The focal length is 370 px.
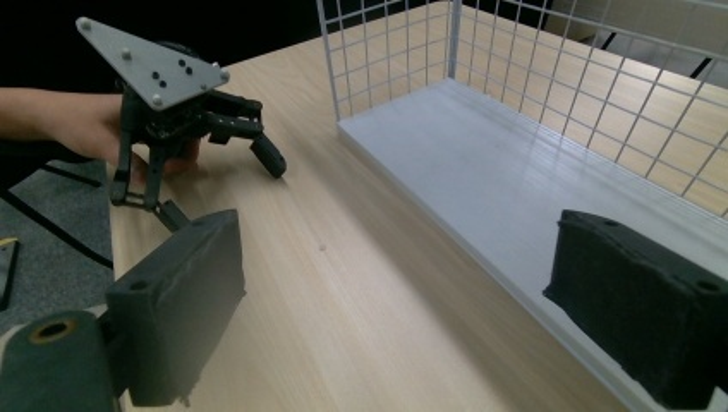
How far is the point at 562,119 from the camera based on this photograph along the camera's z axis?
0.380 m

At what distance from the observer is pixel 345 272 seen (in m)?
0.273

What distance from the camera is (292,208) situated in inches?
12.83

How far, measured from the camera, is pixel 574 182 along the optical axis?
0.958 feet

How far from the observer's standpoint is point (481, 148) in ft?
1.098

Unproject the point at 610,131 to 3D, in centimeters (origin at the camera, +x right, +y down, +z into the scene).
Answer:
(24.0, -7.2, 36.0)

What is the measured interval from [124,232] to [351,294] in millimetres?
215

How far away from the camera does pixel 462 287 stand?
0.254m

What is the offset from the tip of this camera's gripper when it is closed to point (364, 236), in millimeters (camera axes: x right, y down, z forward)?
(-8, 17, 183)

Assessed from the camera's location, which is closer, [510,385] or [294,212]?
[510,385]

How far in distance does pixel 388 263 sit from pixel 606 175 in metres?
0.187

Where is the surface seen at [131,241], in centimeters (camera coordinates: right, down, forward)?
(-19.8, 3.1, 31.7)

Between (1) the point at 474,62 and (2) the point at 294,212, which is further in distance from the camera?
(1) the point at 474,62

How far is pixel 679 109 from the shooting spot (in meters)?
0.374

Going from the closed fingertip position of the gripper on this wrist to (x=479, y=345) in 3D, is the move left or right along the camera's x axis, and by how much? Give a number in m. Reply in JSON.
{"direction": "right", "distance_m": 0.061}

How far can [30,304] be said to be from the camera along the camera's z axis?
112.5 centimetres

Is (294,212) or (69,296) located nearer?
(294,212)

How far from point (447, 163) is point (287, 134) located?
7.29 inches

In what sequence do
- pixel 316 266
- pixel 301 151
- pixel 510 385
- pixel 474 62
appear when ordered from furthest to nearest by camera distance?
pixel 474 62
pixel 301 151
pixel 316 266
pixel 510 385

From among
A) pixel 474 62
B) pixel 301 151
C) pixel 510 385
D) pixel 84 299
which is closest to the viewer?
pixel 510 385

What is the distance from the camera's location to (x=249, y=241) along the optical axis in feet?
0.997

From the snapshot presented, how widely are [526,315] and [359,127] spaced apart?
0.761ft

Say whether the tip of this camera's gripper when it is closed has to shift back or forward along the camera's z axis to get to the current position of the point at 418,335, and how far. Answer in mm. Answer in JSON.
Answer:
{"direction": "forward", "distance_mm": 120}

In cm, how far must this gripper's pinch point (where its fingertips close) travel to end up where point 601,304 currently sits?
5.6

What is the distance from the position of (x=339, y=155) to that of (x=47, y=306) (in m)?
1.239

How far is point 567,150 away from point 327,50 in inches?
9.11

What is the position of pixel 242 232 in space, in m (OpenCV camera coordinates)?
(-0.101, 0.023, 0.312)
